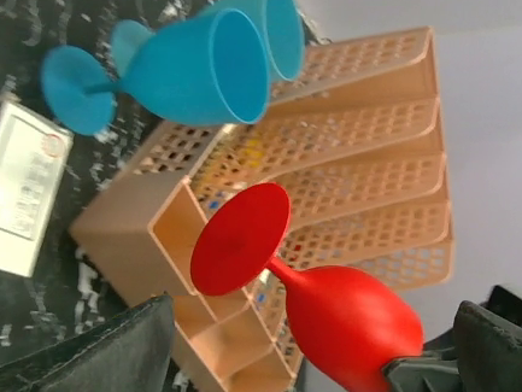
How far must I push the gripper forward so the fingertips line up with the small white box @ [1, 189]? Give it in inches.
5.9 inches.
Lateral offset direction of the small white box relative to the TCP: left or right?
Left.
